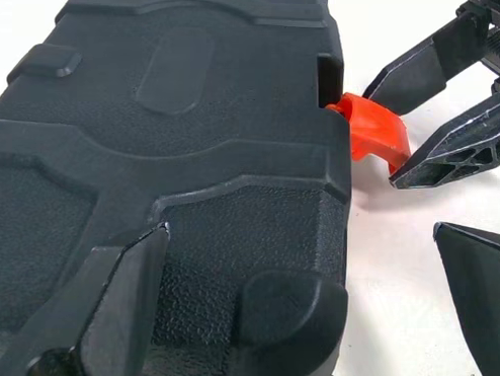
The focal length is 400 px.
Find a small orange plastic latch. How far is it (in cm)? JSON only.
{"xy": [378, 133], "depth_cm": 16.8}
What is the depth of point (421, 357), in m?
0.154
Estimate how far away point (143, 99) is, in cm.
14.4
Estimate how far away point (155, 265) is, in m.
0.093
